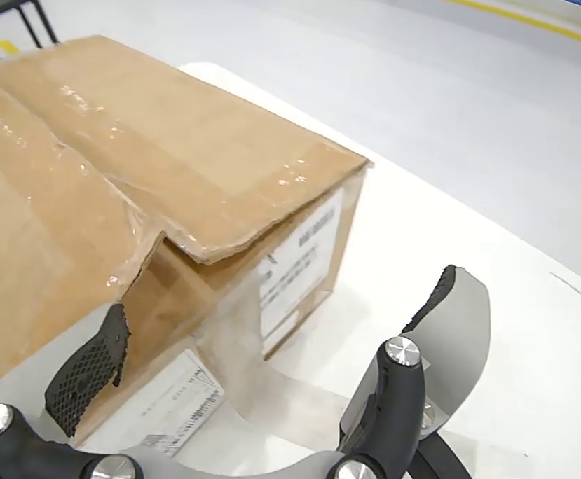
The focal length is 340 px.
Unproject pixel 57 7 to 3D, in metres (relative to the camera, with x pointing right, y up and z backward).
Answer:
(-1.926, 1.927, -2.528)

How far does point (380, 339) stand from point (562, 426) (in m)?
0.154

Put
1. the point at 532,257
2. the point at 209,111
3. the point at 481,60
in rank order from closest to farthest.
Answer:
1. the point at 209,111
2. the point at 532,257
3. the point at 481,60

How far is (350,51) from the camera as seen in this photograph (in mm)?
1925

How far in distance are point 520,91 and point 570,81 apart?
31.0cm

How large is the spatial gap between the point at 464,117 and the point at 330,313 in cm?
154.7

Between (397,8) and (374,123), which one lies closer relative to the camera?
(374,123)

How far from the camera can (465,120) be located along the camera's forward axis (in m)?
1.552

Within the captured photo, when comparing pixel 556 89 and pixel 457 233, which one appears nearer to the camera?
pixel 457 233

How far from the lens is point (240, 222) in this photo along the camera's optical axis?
16.8 cm

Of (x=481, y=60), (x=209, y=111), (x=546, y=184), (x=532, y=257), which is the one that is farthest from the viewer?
(x=481, y=60)

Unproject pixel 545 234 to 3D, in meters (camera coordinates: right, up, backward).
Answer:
(0.841, 0.013, -1.185)

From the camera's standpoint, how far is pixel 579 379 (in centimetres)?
28.9

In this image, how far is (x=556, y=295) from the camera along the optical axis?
335 millimetres

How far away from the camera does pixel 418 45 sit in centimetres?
195.5

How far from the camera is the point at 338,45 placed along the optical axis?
196.5 centimetres

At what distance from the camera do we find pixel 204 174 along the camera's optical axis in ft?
0.626

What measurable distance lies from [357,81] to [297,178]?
1.751 metres

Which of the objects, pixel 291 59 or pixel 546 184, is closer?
pixel 546 184

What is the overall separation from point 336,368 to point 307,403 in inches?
1.52

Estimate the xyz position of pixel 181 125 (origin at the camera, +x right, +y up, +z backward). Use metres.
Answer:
(-0.076, 0.076, -0.221)

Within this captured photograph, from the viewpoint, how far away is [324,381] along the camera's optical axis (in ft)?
0.941

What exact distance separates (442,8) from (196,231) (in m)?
2.735
